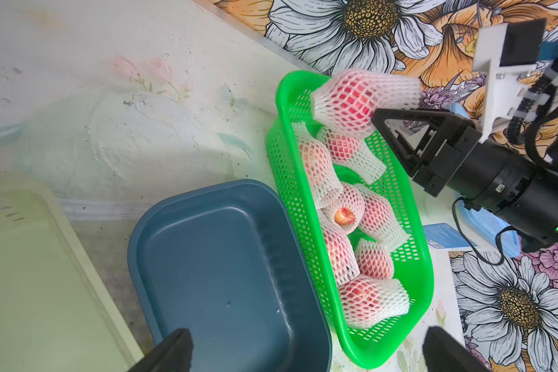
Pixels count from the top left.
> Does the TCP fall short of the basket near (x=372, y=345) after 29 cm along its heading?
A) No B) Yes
A
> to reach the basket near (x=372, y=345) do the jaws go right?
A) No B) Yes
B
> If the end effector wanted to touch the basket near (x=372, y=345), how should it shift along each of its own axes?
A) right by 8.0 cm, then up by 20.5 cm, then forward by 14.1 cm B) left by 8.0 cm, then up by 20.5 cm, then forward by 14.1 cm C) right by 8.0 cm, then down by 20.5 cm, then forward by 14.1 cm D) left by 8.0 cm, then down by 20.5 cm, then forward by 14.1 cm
C
